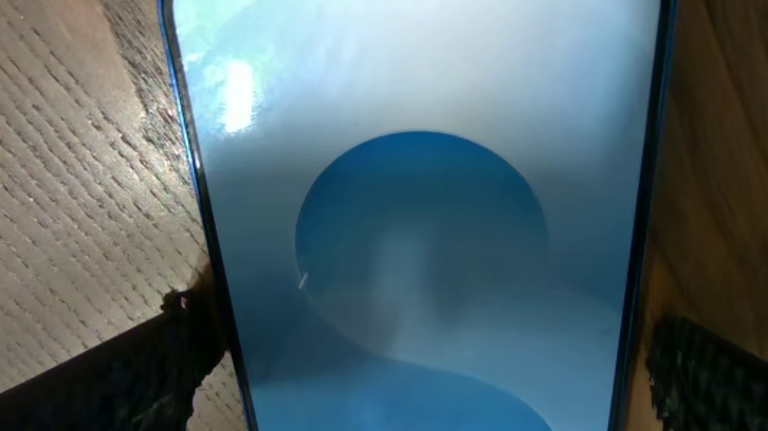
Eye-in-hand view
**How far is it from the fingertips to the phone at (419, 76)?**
around 5.4 centimeters

